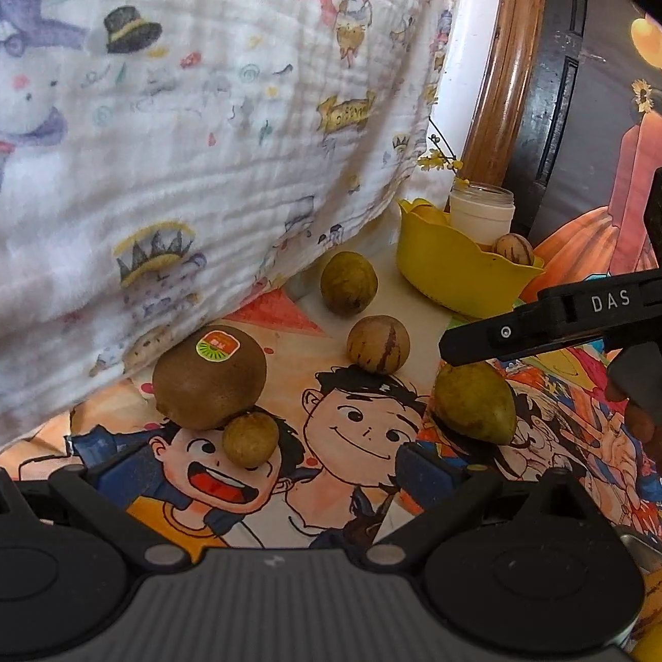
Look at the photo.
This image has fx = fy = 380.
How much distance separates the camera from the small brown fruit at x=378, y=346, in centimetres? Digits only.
26.4
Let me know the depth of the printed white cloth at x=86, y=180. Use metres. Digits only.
0.083
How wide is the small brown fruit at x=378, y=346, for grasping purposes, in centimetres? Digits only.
4.8
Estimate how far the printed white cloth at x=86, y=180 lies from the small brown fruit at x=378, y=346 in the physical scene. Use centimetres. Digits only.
22.2
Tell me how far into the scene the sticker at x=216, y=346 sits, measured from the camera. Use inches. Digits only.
7.1
